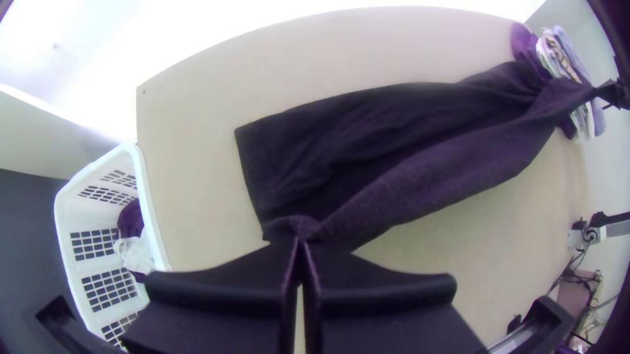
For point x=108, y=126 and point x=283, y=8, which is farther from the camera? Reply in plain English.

My answer is point x=108, y=126.

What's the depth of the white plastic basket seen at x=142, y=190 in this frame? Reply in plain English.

Its depth is about 30.2cm.

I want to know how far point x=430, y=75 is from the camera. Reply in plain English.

Somewhere near 30.9cm.

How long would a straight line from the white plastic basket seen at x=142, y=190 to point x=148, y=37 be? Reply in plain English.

My estimate is 33.9cm.

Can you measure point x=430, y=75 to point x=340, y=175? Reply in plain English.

~24.5cm

